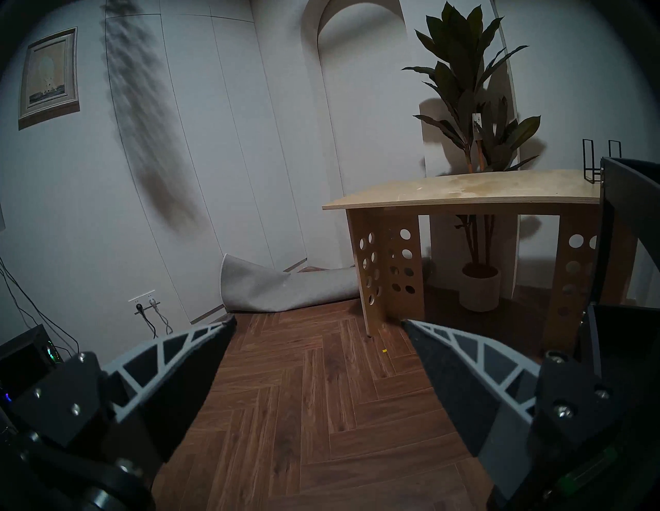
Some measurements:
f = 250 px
Query: Are the camera and pixel (351, 300) separated by more than 74cm? Return JSON.
Result: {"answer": true}
Query: Are the camera and pixel (263, 222) separated by more than 100cm? Return JSON.
Result: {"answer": true}
Query: Are the camera and pixel (298, 467) separated by more than 130cm? Return JSON.
Result: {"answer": false}
Query: Are the camera and pixel (261, 422) separated by more than 60cm? Return JSON.
Result: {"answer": true}
Query: Are the camera and pixel (420, 479) separated by more than 50cm? Return JSON.
Result: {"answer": true}
Query: Are the camera and pixel (276, 292) separated by more than 80cm? Return JSON.
Result: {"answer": true}
Query: Less than 40cm between the lens and pixel (224, 463)? Return JSON.
Result: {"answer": false}
